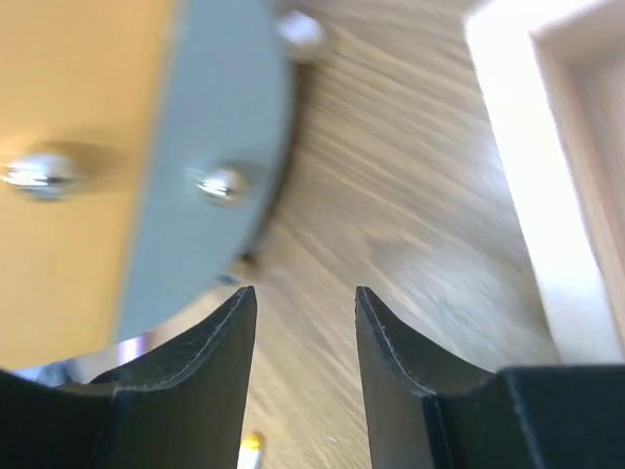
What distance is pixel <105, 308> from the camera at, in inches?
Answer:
From the viewpoint of this photo, pixel <105, 308> is 9 in away.
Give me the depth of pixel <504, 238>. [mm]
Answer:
Looking through the camera, pixel <504, 238> is about 173 mm away.
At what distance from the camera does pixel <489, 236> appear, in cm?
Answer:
From where the picture was taken, pixel <489, 236> is about 18 cm away.
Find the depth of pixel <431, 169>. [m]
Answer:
The estimated depth of pixel <431, 169> from the camera is 0.20 m.
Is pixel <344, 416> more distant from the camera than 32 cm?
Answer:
No
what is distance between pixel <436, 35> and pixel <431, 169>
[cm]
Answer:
distance from pixel <436, 35> to pixel <431, 169> is roughly 6 cm
